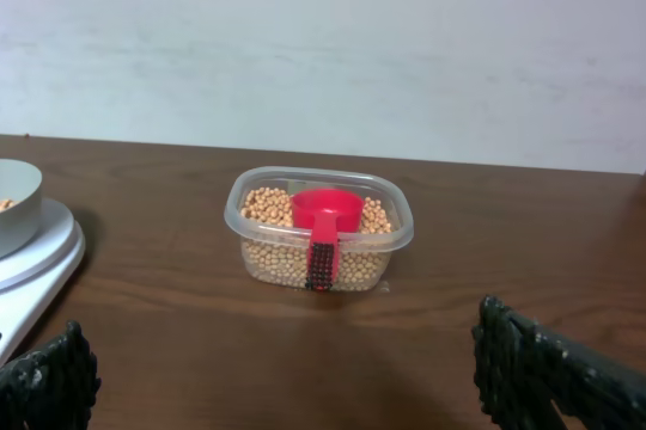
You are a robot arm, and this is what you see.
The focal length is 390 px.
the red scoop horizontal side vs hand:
right
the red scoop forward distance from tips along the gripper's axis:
0.261 metres
